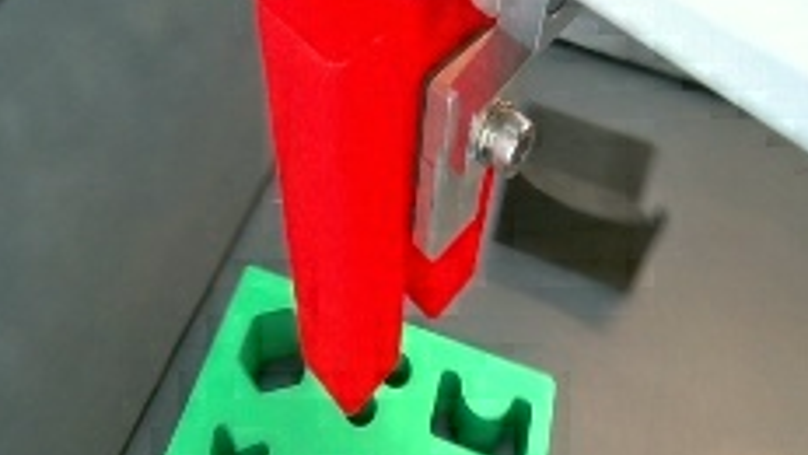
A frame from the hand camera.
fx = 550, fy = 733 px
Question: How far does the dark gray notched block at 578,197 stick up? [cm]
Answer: 6.2

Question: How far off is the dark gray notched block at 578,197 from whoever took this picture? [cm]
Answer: 49.5

